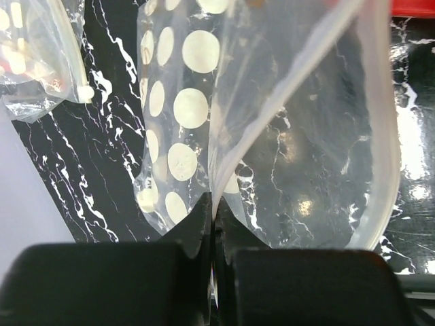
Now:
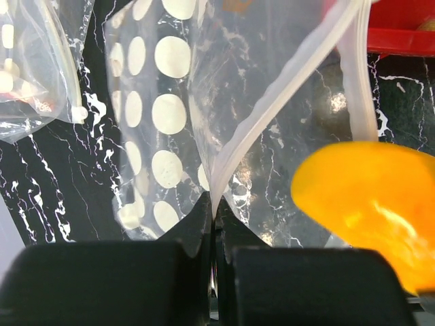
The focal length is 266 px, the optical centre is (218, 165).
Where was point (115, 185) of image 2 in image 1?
[127, 162]
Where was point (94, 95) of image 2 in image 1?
[100, 72]
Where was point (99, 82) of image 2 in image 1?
[103, 59]
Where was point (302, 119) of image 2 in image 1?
[312, 96]
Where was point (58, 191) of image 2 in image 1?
[79, 166]
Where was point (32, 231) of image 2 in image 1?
[64, 201]
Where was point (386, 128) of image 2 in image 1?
[413, 105]
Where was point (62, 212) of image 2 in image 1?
[85, 185]
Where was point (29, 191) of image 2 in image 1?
[56, 165]
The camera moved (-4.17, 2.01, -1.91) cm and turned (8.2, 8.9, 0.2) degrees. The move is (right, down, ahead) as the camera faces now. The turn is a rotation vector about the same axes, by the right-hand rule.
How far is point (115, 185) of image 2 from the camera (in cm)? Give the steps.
Match in image 1: (127, 162)
Lens distortion: small
With the camera's turn undone = (127, 162) rotated by (-8.2, -8.9, -0.2) degrees = (77, 202)
Disparity in x = 77 - 115 = -38 px
Pixels from centre = 77 - 218 = -141 px
Depth = (focal length · move right - pixels from centre · move ahead) / disparity = (266 · (-4.17) - (-141) · (-1.91)) / (-38) = (-1109.22 - 269.31) / (-38) = -1378.53 / (-38) = 36.3 cm
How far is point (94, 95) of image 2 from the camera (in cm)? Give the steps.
Match in image 1: (100, 72)
Lens distortion: small
With the camera's turn undone = (100, 72) rotated by (-8.2, -8.9, -0.2) degrees = (52, 108)
Disparity in x = 52 - 94 = -42 px
Pixels from centre = 52 - 218 = -166 px
Depth = (focal length · move right - pixels from centre · move ahead) / disparity = (266 · (-4.17) - (-166) · (-1.91)) / (-42) = (-1109.22 - 317.06) / (-42) = -1426.28 / (-42) = 34.0 cm
